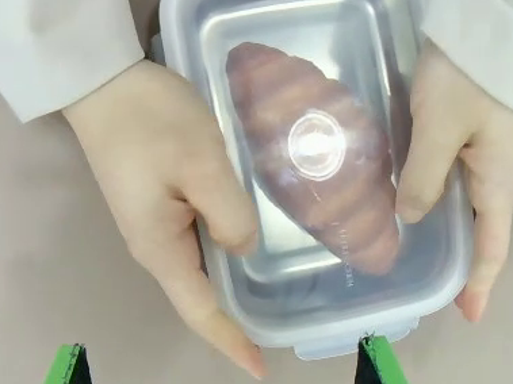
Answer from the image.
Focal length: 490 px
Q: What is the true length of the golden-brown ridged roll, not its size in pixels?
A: Roughly 128mm.
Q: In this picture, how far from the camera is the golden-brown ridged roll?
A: Roughly 243mm.
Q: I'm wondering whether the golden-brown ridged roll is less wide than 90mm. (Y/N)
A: Y.
